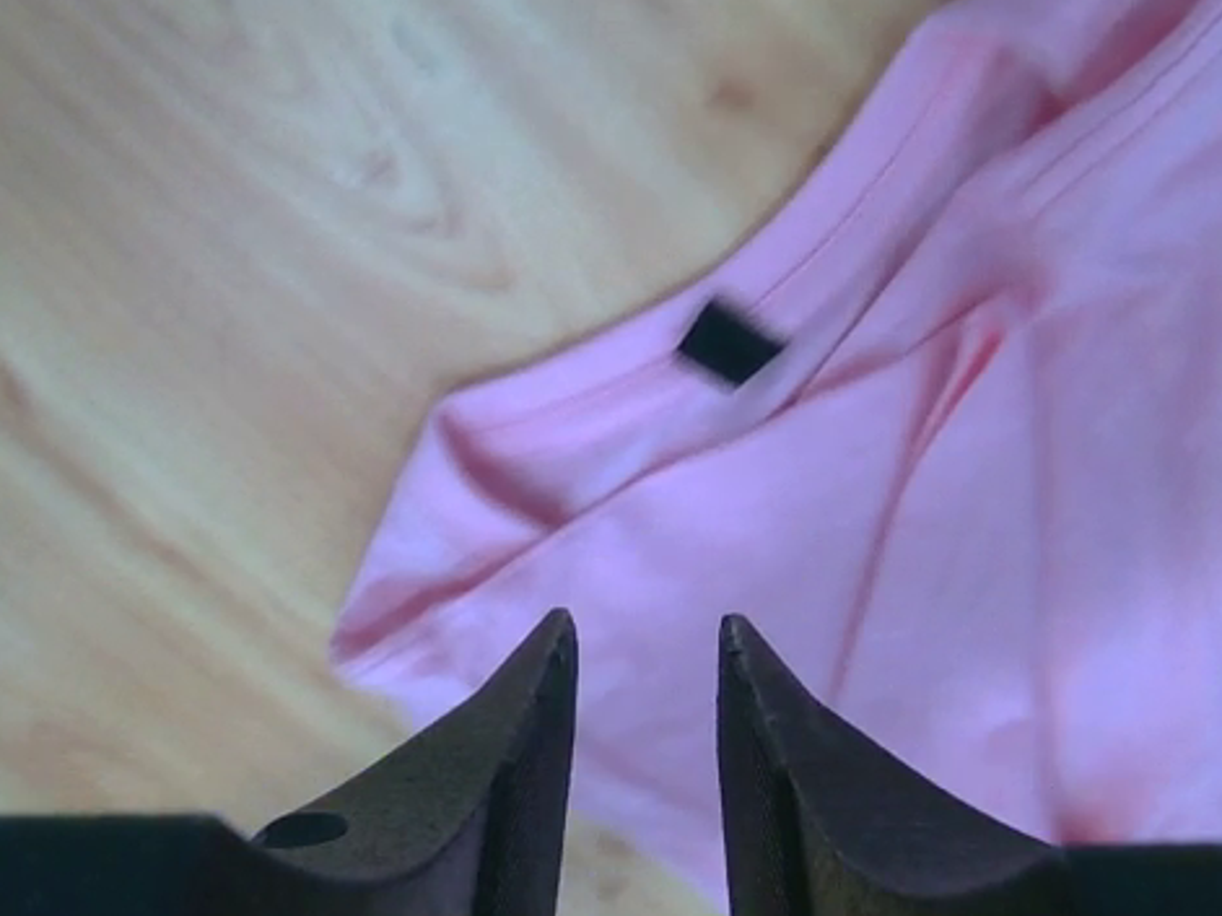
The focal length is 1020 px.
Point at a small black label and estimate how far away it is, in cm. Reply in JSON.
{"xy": [725, 343], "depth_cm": 23.2}
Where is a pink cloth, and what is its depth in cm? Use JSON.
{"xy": [1103, 551], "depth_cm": 25.3}
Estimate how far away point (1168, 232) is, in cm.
21.7
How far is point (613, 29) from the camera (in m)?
0.205
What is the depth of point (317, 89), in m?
0.214
